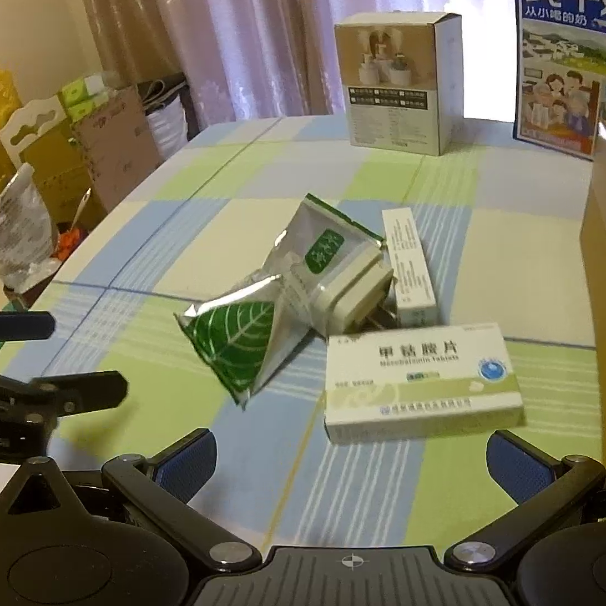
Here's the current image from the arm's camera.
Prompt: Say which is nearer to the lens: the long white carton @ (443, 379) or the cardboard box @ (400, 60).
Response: the long white carton

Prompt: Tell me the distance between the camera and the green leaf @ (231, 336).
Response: 289 millimeters

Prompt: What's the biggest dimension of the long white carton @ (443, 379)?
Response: 118 millimeters

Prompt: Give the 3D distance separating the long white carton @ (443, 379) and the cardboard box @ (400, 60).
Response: 387 millimeters

